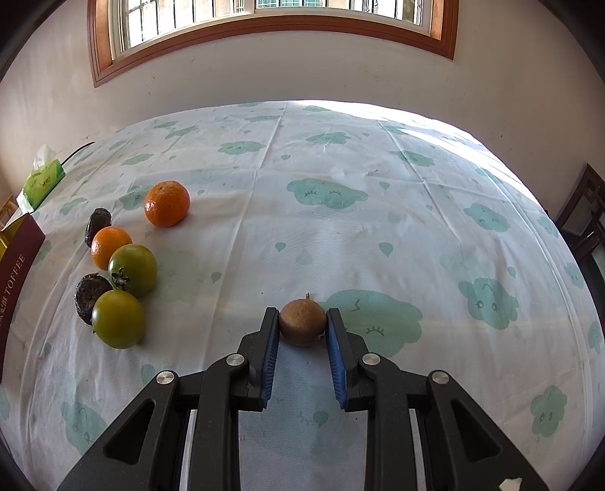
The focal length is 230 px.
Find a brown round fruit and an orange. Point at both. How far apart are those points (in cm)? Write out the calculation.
Brown round fruit: pixel (303, 316), depth ≈ 10.6 cm
Orange: pixel (166, 201), depth ≈ 15.9 cm
Offset in the image plane ≈ 12.9 cm
Depth offset = 15.9 - 10.6 = 5.3 cm
Distance = sqrt(offset in the image plane^2 + depth offset^2) = sqrt(12.9^2 + 5.3^2) = 13.9 cm
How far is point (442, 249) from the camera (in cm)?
16.1
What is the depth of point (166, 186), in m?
0.163
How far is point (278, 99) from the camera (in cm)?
69.9
